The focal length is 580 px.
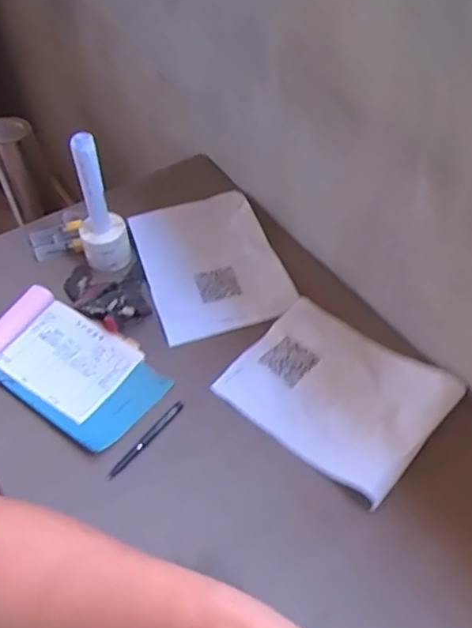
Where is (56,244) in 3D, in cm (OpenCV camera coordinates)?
(-28.9, -11.2, 94.7)

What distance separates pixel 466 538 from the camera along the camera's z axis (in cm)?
70.7

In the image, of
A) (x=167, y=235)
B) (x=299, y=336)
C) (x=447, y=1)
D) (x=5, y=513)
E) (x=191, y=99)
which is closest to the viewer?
(x=5, y=513)

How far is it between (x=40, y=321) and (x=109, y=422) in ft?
0.621

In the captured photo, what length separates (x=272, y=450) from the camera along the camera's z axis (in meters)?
0.723

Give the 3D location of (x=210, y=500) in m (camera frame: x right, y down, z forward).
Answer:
(-0.031, 0.226, 0.703)

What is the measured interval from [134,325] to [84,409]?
0.474 feet

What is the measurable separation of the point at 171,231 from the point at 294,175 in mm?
222

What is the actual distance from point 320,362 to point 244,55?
68.4 centimetres

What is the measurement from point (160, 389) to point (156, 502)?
14.8cm

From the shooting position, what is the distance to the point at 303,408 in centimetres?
76.0

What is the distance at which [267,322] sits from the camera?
85.2cm

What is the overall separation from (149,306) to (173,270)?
0.082m

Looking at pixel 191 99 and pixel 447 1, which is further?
pixel 191 99

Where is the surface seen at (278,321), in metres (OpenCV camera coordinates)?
(0.062, 0.012, 0.853)

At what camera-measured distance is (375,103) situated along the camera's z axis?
0.695m

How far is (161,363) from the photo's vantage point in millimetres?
807

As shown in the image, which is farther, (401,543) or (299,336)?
(299,336)

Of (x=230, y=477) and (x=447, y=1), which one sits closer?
(x=447, y=1)

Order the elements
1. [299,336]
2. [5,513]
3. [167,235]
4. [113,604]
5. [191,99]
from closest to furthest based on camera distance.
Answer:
[113,604] → [5,513] → [299,336] → [167,235] → [191,99]

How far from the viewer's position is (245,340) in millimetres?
835

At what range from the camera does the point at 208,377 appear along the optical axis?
79.3cm

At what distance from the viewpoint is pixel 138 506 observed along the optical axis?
0.693m
